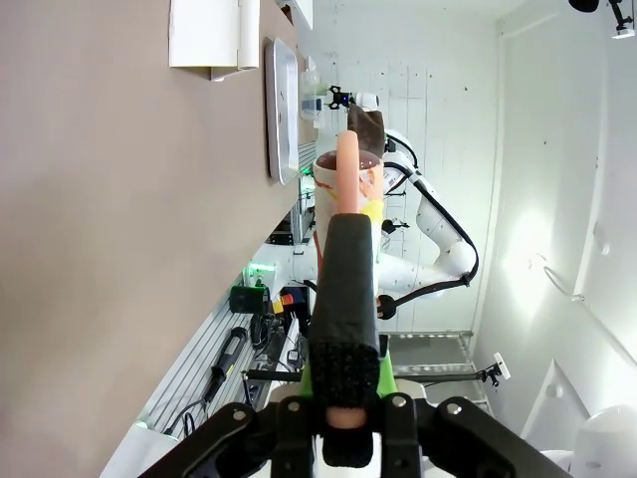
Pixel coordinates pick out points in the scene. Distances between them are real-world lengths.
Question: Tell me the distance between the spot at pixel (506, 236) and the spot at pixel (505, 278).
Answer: 0.43 m

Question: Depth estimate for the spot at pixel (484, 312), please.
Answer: 3.94 m

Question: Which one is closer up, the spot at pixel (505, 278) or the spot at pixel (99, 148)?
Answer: The spot at pixel (99, 148)

